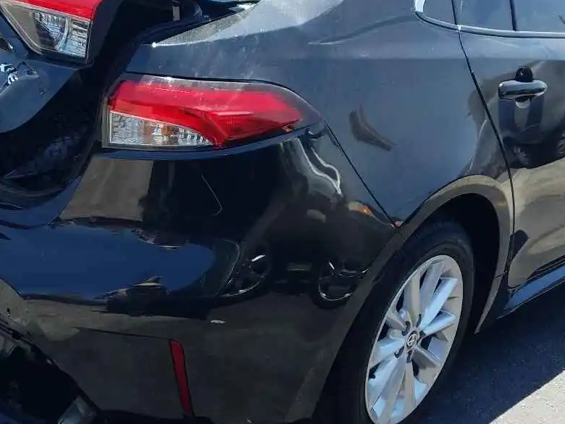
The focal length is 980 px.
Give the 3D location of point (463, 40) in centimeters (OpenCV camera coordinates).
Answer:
(51, -49, 280)

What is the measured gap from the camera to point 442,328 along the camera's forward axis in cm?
305

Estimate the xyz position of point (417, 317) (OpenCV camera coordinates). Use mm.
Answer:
(391, 305, 2886)

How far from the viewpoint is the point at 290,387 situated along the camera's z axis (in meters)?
2.43

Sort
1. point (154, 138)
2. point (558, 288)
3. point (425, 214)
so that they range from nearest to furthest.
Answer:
point (154, 138) → point (425, 214) → point (558, 288)

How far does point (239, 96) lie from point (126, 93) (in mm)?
250

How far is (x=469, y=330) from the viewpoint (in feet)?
11.1

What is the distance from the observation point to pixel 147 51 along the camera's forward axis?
2143 mm

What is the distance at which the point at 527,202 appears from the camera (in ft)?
10.4

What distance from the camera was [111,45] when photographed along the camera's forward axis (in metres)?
2.16

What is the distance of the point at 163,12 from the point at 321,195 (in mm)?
558

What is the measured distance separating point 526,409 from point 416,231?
42.4 inches

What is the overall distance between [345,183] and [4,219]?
0.81 metres

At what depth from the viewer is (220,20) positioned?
2.24 m

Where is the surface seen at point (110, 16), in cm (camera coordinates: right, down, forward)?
(-37, -42, 208)

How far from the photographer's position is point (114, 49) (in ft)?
7.10

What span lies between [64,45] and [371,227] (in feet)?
2.85

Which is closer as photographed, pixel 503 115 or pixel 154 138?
pixel 154 138

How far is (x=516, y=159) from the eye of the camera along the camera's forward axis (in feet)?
9.86

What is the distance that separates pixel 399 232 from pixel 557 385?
1.40 m

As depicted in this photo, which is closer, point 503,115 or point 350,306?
point 350,306

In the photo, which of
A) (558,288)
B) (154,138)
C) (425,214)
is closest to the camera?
(154,138)
